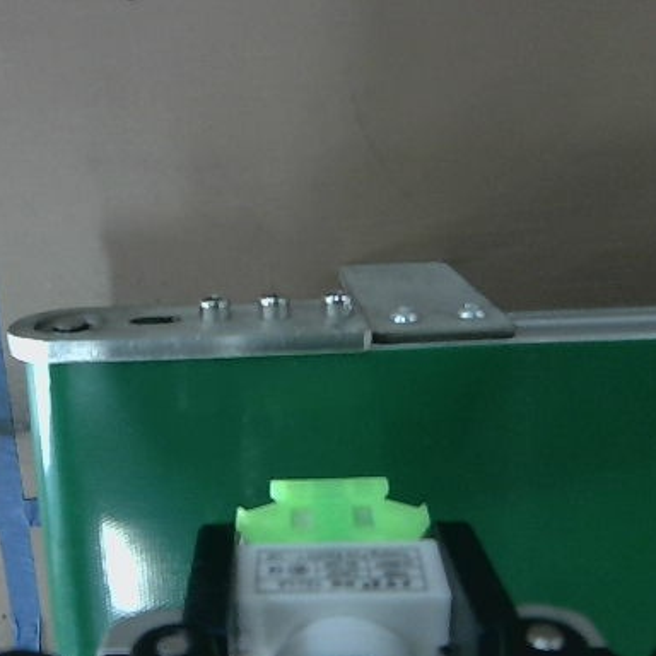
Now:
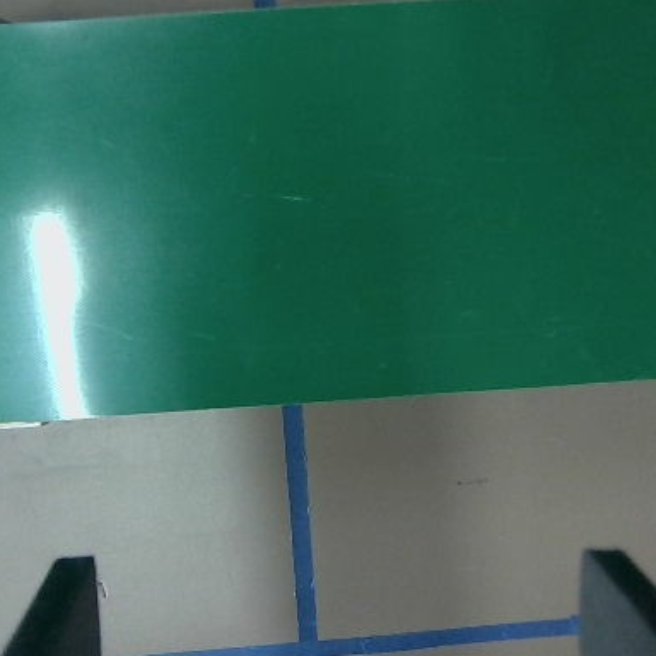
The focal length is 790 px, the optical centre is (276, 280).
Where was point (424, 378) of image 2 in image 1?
out of view
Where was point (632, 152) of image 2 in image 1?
out of view
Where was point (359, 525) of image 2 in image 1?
out of view
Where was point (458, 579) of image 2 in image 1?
out of view
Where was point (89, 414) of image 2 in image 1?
out of view
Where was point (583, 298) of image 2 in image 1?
out of view
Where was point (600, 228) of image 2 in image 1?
out of view
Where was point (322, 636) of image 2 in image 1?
out of view
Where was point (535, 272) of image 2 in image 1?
out of view
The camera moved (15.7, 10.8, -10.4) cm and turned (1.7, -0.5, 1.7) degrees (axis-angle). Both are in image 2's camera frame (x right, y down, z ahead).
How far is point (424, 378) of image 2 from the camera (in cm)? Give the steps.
Match in image 1: out of view, so can't triangulate
Depth ≈ 31.6 cm
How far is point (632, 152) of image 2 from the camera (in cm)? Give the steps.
Match in image 1: out of view, so can't triangulate
Depth ≈ 30.5 cm
